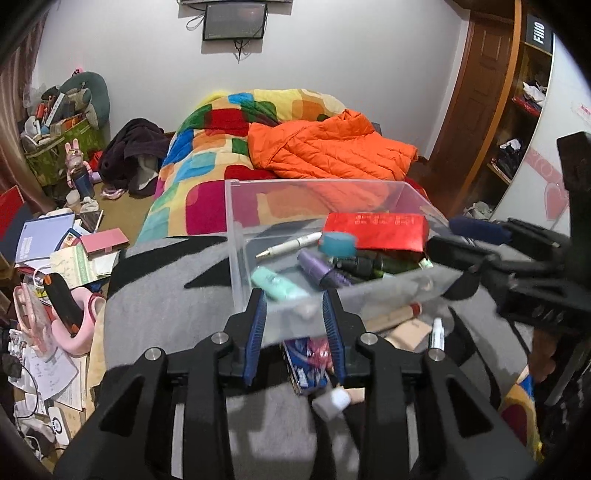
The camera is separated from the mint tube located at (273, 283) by 215 millimetres.
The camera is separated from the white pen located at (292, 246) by 264 millimetres.
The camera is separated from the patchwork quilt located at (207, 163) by 572 millimetres.
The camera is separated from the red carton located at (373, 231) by 253 millimetres.
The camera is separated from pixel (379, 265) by 215 millimetres.
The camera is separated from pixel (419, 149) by 2149 millimetres.
